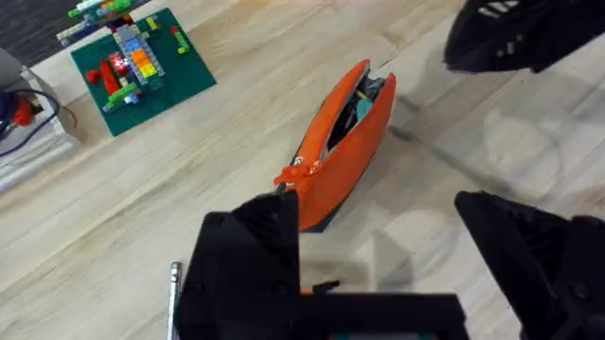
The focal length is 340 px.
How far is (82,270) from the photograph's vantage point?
42.2cm

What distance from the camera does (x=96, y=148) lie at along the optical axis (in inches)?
18.51

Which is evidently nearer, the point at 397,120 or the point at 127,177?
the point at 127,177

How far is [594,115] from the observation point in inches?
19.54

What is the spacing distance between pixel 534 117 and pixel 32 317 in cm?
70.4

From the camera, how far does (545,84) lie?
51.0cm

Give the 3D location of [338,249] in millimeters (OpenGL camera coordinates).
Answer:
(49, -96, -434)

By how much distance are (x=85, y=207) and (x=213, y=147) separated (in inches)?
7.05

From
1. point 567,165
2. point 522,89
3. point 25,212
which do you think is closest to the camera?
point 25,212

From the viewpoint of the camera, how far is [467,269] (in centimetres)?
42.9

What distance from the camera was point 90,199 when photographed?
44.9 cm

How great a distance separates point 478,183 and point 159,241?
0.425 metres

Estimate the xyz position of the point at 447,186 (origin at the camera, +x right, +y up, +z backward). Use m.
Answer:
(0.198, -0.017, -0.461)

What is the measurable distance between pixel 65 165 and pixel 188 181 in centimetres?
16.8

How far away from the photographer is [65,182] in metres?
0.455

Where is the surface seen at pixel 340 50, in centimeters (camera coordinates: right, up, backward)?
(6.2, 18.7, -52.3)

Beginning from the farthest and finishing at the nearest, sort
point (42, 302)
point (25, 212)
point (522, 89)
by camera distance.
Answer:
point (522, 89) → point (25, 212) → point (42, 302)

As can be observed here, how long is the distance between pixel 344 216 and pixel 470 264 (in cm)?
16.6

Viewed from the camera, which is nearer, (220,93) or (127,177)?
(127,177)

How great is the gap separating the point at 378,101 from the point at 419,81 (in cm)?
15.8

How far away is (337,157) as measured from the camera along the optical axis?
374 millimetres

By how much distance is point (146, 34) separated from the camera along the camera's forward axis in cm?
46.6
